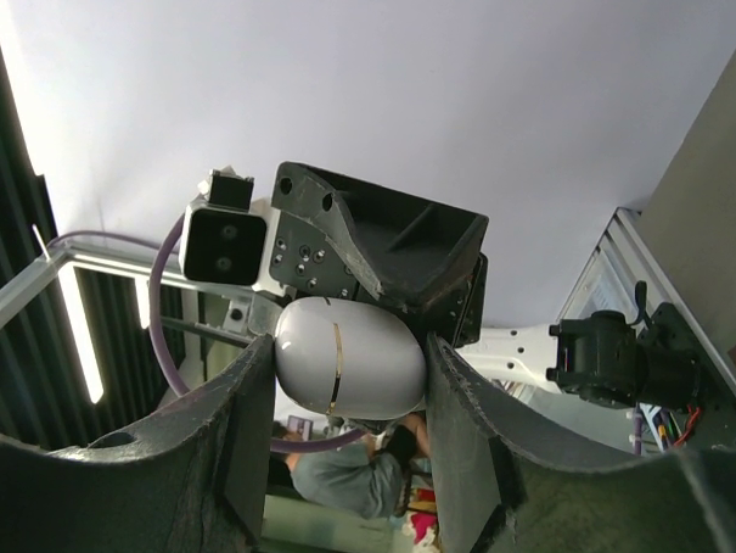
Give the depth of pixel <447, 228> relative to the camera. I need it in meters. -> 0.200 m.
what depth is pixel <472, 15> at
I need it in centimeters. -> 58.9 cm.
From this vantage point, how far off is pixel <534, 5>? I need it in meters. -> 0.575 m.
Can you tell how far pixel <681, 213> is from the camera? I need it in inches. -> 22.6 in.
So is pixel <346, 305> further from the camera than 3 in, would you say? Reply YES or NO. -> YES.
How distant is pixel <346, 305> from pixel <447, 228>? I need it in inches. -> 2.8 in.
